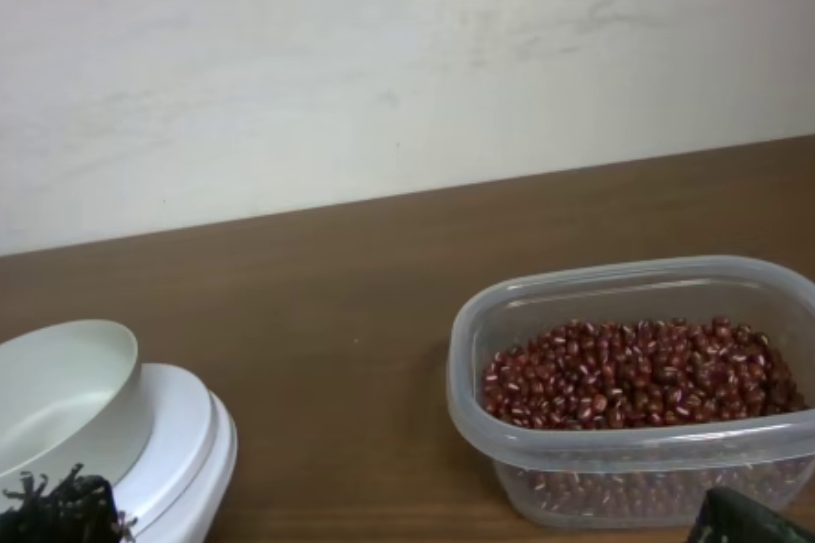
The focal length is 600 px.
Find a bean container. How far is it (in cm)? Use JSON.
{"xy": [602, 479], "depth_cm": 22.6}
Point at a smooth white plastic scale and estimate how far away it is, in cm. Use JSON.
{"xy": [169, 490], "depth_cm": 27.7}
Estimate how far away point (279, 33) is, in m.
0.543
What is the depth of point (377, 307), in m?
0.447
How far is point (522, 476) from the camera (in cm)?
23.8
